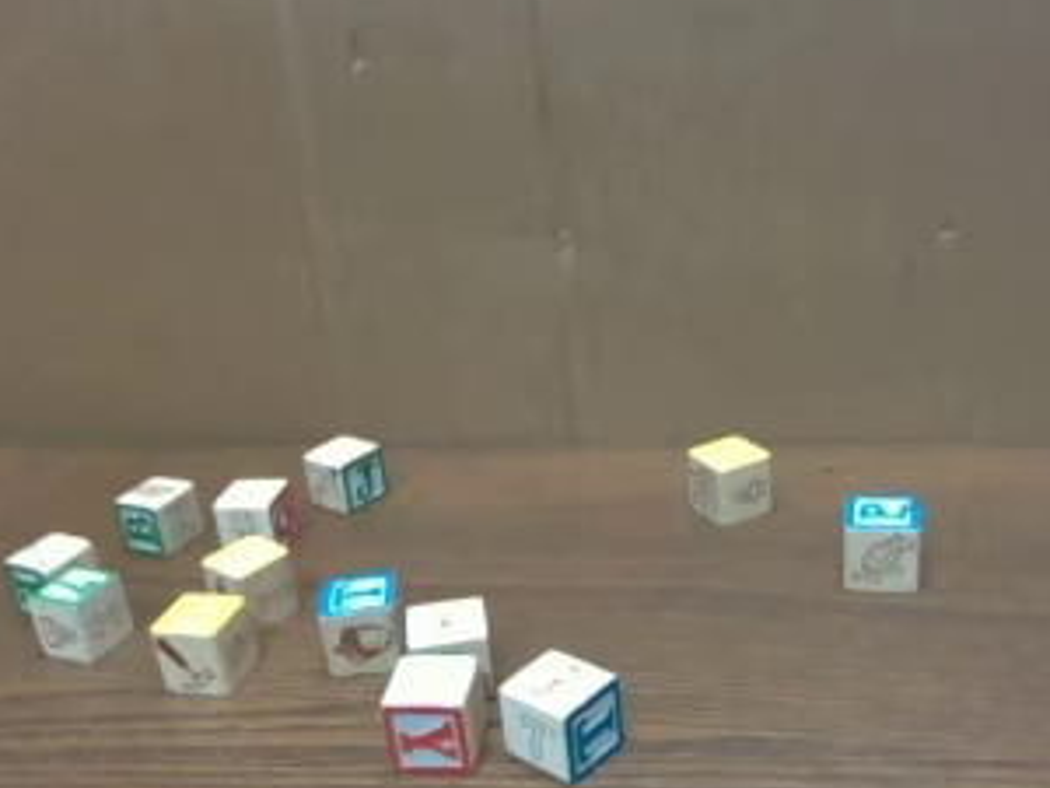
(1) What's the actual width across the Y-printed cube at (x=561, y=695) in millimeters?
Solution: 47 mm
